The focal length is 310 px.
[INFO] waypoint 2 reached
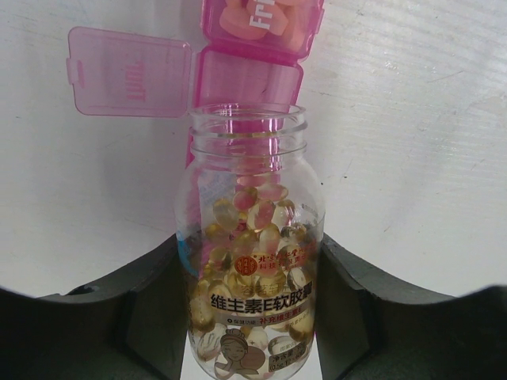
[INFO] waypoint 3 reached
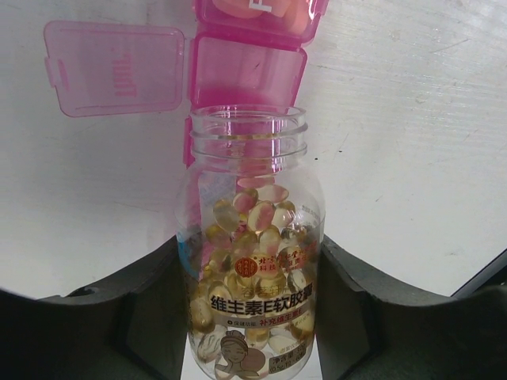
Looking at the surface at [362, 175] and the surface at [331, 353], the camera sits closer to the surface at [331, 353].
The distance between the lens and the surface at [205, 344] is 10.4cm.
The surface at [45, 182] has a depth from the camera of 14.7cm.
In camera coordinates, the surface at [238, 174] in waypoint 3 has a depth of 9.4cm.
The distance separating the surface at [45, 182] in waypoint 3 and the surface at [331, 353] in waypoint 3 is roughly 14.5cm.
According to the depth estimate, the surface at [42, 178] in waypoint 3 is 14.6cm from the camera.
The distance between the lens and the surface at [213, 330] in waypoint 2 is 9.8cm.
